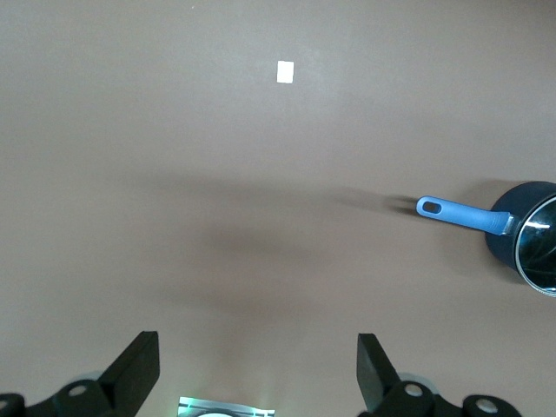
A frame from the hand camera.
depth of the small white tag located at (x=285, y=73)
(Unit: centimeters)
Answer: Approximately 51.0 centimeters
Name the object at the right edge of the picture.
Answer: It's a dark blue pot with a lighter blue handle.
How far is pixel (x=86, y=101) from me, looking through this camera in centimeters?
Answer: Approximately 51.6 centimeters
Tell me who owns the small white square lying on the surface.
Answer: I can't tell who owns it from the photo.
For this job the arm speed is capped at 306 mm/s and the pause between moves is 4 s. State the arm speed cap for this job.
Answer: 306 mm/s
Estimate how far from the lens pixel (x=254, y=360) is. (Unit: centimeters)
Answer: Approximately 64.3 centimeters
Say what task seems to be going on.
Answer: Unclear, perhaps handling cookware
